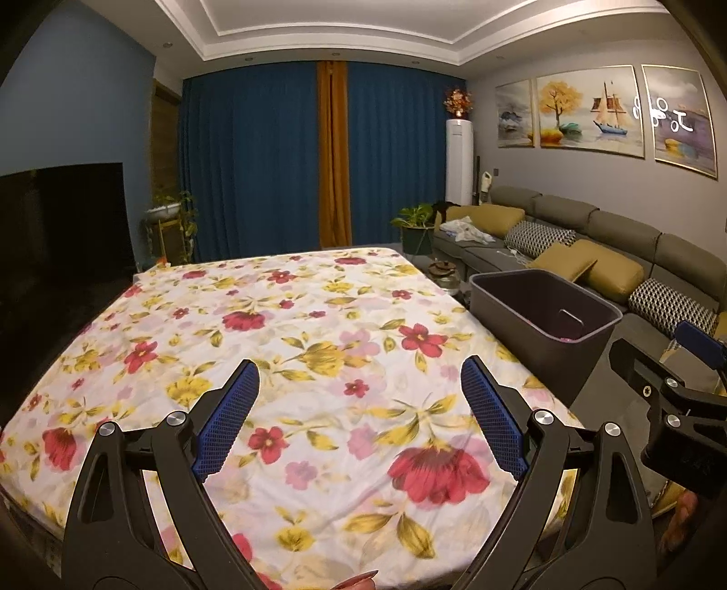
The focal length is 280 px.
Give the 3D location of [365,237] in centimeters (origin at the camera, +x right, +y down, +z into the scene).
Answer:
(6.3, -62.8, 331.1)

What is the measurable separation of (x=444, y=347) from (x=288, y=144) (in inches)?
120.20

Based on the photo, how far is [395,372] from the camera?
1.029 feet

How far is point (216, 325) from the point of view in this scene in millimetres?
409

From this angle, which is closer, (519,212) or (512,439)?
(512,439)

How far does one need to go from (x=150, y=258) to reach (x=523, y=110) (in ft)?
12.142

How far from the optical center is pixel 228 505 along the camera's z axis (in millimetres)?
150

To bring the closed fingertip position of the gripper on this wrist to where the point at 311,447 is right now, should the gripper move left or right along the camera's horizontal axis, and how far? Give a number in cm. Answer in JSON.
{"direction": "left", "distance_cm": 4.4}

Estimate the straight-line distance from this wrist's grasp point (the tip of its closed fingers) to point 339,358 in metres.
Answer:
0.219

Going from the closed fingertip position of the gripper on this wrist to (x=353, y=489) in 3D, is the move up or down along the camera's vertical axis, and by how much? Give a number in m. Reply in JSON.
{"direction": "down", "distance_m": 0.124}

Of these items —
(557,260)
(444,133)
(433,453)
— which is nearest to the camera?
(433,453)

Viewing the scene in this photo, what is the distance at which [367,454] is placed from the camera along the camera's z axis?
0.211 m

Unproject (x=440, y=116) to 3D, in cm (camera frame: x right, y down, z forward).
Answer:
(101.2, -219.5, 292.4)

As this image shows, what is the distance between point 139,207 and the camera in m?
1.626

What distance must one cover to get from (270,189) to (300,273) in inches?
103.66

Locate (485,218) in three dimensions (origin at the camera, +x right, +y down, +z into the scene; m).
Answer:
(1.229, -0.701, 2.480)

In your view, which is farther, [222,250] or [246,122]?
[222,250]

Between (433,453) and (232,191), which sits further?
(232,191)

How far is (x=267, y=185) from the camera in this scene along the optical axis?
9.304 ft

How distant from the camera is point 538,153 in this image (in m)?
2.081

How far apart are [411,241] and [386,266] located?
79.6cm

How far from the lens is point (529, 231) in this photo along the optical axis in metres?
1.969

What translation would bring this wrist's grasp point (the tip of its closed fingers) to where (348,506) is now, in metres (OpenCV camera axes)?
(-0.009, 0.131, 0.033)

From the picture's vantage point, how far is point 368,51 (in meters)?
2.192

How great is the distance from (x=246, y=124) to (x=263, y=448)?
128.48 inches

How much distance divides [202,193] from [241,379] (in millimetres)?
3300

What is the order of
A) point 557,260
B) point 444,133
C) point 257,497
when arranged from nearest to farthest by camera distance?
1. point 257,497
2. point 557,260
3. point 444,133
